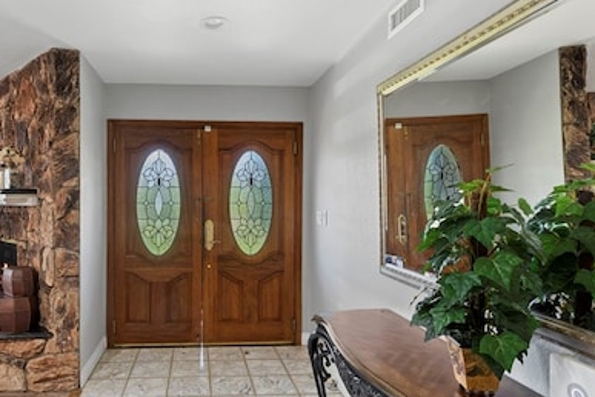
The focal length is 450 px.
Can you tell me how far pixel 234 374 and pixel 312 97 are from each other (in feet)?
7.98

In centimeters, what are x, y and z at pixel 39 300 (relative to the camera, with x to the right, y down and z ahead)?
(-187, 75, 300)

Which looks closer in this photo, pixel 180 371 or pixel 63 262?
pixel 63 262

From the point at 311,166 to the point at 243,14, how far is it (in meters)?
1.87

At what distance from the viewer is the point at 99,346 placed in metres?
3.57

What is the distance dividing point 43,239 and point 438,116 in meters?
2.62

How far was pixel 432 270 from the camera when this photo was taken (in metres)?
1.54

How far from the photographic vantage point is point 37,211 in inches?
117

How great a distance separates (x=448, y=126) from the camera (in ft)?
6.55

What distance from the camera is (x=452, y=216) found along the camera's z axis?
144 centimetres

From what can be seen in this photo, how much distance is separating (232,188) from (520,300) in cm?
302

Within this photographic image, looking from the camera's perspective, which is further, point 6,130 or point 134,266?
point 134,266

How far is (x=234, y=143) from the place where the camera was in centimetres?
409

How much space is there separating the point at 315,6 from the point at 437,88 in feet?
2.76

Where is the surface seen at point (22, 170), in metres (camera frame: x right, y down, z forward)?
(-2.05, -0.21, 3.04)

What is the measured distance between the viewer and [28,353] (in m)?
2.86

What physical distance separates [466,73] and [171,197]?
280 cm

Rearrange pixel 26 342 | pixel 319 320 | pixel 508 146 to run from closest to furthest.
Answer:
pixel 508 146, pixel 319 320, pixel 26 342

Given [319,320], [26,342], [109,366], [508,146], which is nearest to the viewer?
[508,146]

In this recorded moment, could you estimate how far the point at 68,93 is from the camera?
2.91 metres

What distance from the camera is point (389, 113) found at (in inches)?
97.6

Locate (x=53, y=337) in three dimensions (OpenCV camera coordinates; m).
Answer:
(-1.70, 0.97, 2.90)

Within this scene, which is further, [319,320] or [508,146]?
[319,320]
